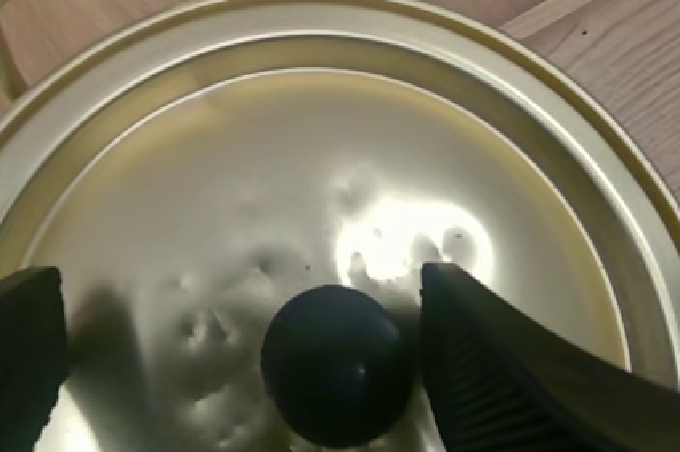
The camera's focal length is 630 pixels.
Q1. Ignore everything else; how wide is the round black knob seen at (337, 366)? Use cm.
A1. Something like 2.7 cm.

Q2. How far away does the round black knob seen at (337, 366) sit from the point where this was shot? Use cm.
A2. Close to 9.9 cm.

